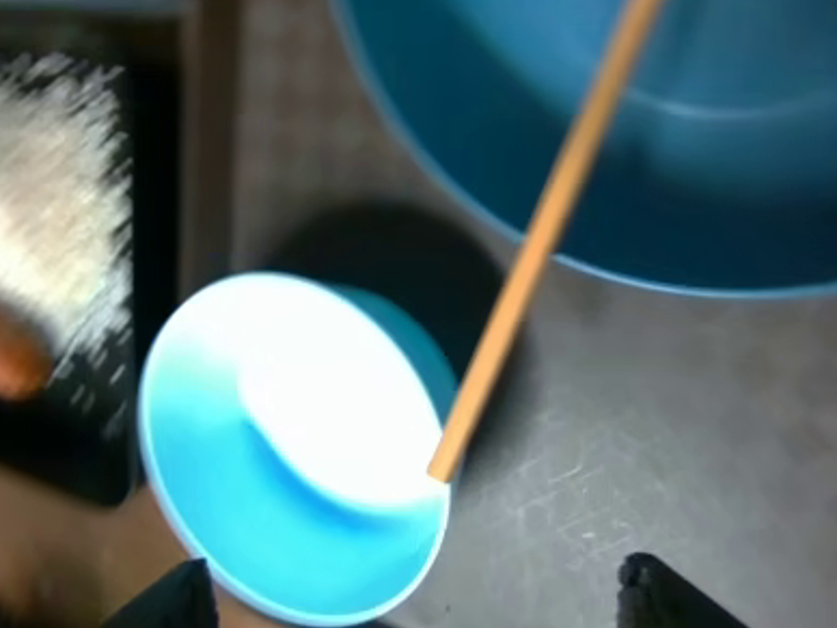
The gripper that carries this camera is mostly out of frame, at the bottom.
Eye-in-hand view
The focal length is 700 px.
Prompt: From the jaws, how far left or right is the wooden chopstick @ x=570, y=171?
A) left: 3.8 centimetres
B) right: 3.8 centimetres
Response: B

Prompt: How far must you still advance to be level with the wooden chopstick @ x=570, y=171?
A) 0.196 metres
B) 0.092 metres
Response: B

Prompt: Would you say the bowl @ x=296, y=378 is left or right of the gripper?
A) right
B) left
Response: B

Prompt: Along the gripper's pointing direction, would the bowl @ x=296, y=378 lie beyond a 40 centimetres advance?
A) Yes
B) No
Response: B

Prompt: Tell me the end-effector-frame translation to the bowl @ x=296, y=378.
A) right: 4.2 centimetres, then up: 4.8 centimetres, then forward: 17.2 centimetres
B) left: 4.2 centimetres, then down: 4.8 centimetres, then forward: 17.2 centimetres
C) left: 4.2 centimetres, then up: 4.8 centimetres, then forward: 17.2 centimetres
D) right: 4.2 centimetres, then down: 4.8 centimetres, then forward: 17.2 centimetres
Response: B

